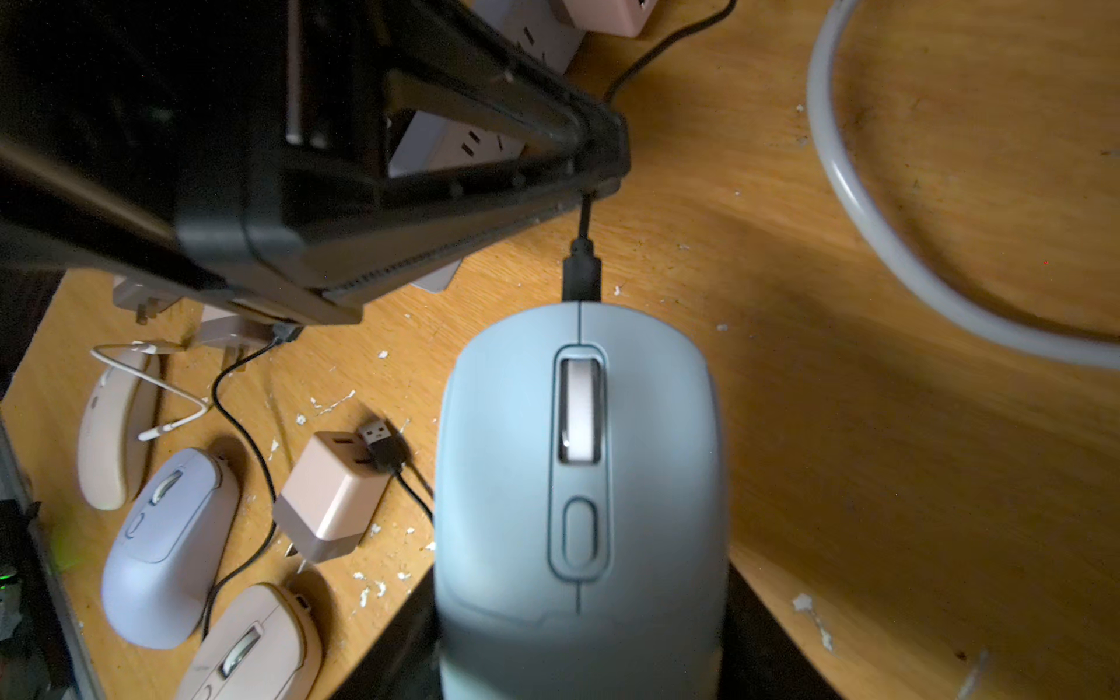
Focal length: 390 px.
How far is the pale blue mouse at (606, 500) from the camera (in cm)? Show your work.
True size ≈ 5.4 cm
Edge pixels: (434, 500), (726, 500)
Apparent size = 726 - 434 = 292 px
Depth = focal length * true size / apparent size = 390 * 5.4 / 292 = 7.2 cm
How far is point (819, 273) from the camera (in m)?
0.145
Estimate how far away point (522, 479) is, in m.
0.070
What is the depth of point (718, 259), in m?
0.159
